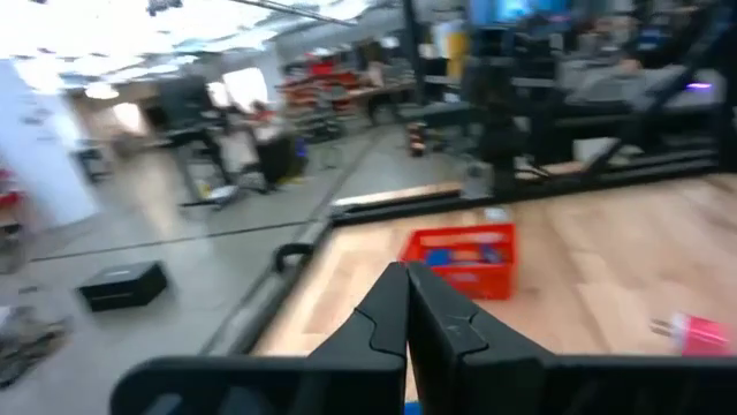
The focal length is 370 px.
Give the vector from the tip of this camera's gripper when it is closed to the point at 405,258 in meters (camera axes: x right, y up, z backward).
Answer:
(0.038, -0.048, -0.414)

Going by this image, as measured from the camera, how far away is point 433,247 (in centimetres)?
55.9

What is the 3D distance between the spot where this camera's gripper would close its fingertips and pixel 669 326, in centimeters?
38.8

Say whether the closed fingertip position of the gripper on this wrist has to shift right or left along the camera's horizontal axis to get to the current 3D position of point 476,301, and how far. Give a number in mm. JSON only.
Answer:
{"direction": "right", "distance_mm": 121}

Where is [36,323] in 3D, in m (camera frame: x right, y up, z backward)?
(-2.301, -0.771, -2.529)

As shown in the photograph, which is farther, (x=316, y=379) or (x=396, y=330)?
(x=396, y=330)

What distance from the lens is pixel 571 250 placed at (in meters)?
0.520

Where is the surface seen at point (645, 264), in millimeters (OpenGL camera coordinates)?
(337, -66, -455)

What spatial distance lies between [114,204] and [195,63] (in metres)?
2.281

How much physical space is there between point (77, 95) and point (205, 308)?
14.196ft

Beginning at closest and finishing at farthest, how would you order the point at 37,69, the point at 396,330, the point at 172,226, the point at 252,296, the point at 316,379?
the point at 316,379 < the point at 396,330 < the point at 252,296 < the point at 172,226 < the point at 37,69

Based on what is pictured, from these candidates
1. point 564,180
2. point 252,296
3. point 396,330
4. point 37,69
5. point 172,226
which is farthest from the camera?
point 37,69

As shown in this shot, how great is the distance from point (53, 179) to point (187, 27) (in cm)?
250.4

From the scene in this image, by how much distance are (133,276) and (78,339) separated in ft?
1.516

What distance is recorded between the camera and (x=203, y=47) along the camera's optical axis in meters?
4.952

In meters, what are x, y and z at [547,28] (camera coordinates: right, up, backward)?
(0.566, 0.587, -1.189)

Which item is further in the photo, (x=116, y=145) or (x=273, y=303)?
(x=116, y=145)

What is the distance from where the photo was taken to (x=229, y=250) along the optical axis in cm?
303.9

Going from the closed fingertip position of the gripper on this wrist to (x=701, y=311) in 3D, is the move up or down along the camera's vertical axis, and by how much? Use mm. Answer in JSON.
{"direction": "down", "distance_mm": 82}

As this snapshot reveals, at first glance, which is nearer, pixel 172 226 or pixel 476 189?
pixel 476 189

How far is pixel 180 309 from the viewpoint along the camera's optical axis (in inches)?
92.04

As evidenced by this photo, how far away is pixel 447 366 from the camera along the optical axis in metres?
0.066

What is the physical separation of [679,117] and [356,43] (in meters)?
4.951

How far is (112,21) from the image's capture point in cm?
460.7

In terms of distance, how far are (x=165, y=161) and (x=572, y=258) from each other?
5970mm

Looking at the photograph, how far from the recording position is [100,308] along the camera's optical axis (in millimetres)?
2588

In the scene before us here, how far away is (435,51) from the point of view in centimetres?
107.7
